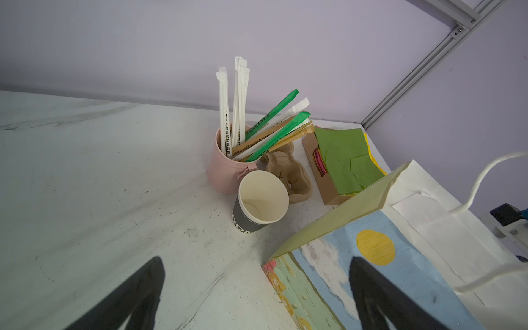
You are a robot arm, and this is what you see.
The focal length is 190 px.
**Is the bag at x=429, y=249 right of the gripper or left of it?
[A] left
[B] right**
B

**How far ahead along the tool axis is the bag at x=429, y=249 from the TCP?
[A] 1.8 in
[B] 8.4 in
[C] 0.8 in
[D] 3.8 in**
D

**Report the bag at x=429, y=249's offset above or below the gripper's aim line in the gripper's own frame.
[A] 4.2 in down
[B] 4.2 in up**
A

